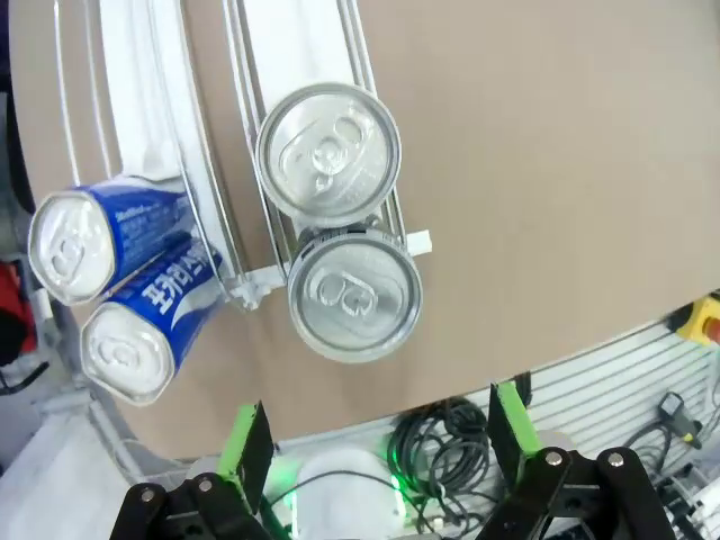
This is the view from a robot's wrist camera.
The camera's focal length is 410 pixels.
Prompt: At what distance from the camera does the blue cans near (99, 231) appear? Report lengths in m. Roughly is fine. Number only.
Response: 0.15

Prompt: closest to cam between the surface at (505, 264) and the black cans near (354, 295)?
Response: black cans near (354, 295)

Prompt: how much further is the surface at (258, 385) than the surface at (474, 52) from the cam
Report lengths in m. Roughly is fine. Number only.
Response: 0.07

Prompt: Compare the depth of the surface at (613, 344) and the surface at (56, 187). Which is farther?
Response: surface at (613, 344)

